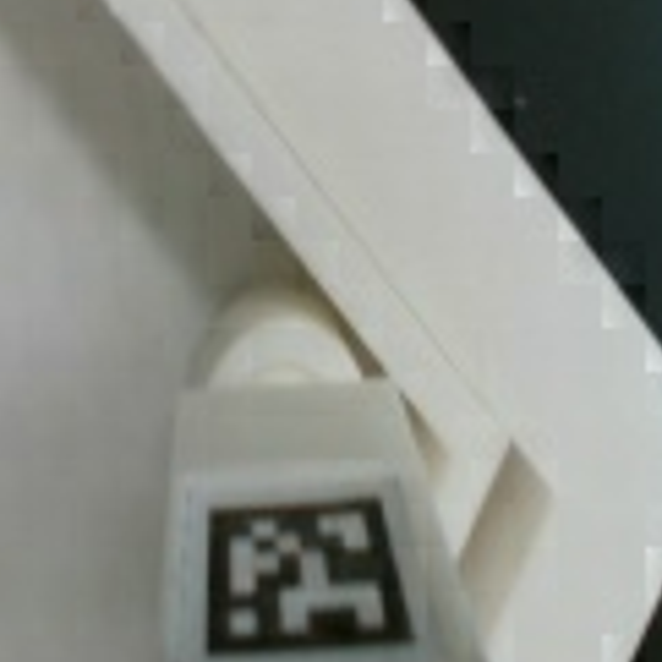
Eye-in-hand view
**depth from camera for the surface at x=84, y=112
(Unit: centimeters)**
Somewhere near 15.0 cm.

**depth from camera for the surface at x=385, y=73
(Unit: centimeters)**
Somewhere near 12.9 cm.

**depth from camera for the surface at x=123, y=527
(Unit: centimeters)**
Somewhere near 15.7 cm.

